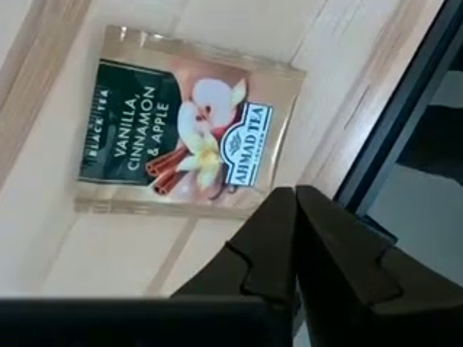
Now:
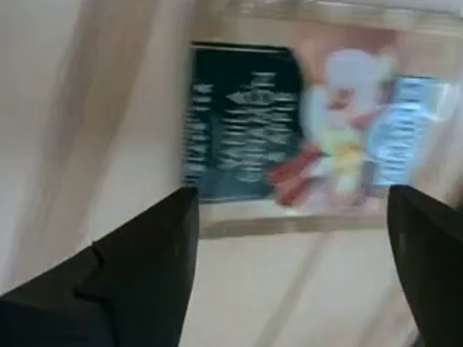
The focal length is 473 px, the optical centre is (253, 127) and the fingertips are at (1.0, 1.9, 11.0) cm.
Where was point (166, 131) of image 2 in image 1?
[73, 124]
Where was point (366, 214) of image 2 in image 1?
[222, 206]
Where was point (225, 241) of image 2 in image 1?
[112, 217]
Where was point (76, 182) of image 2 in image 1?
out of view
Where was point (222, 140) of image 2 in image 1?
[117, 134]
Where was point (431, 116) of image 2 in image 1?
[269, 134]
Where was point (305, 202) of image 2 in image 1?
[174, 191]
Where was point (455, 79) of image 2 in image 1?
[287, 109]
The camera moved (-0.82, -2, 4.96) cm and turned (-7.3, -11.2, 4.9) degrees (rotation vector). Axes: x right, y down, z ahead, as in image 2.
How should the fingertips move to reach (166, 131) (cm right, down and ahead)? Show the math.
Match in image 1: (73, 124)
Lens distortion: small
With the camera's turn undone = (73, 124) rotated by (7.3, 11.2, -4.9) degrees = (170, 76)
Shift in y = 76 - 131 = -55 px
Pixels from centre = 76 - 127 = -51 px
Depth = (focal length × move down - pixels from centre × move ahead) / shift = (473 × (-2) - (-51) × 4.96) / (-55) = (-946 - (-252.96)) / (-55) = -693.04 / (-55) = 12.6 cm
Right of the camera = (x - centre x) × depth / focal length = (166 - 253) × 12.6 / 473 = -2.3 cm
Down from the camera = (y - centre y) × depth / focal length = (131 - 127) × 12.6 / 473 = 0.1 cm
From the fingertips = (right, down, depth) - fingertips = (-2.3, 0.1, 12.6) - (1.0, 1.9, 11.0) = (-3.3, -1.8, 1.6) cm
Between the fingers? no
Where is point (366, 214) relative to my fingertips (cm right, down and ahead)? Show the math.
Match in image 1: (222, 206)
Lens distortion: small
With the camera's turn undone = (222, 206) rotated by (7.3, 11.2, -4.9) degrees = (319, 144)
Shift in y = 144 - 214 = -70 px
Pixels from centre = 144 - 127 = 17 px
Depth = (focal length × move down - pixels from centre × move ahead) / shift = (473 × (-2) - 17 × 4.96) / (-70) = (-946 - 84.32) / (-70) = -1030.32 / (-70) = 14.7 cm
Right of the camera = (x - centre x) × depth / focal length = (366 - 253) × 14.7 / 473 = 3.5 cm
Down from the camera = (y - centre y) × depth / focal length = (214 - 127) × 14.7 / 473 = 2.7 cm
From the fingertips = (right, down, depth) - fingertips = (3.5, 2.7, 14.7) - (1.0, 1.9, 11.0) = (2.5, 0.8, 3.7) cm
Between the fingers? no
